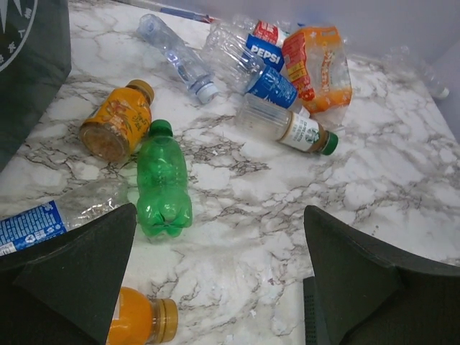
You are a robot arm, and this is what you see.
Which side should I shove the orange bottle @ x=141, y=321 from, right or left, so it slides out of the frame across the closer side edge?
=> right
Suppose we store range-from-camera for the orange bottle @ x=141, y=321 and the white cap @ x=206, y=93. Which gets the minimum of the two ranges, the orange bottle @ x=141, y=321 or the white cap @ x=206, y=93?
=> the orange bottle
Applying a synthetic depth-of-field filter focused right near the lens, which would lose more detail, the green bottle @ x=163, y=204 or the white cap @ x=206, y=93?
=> the white cap
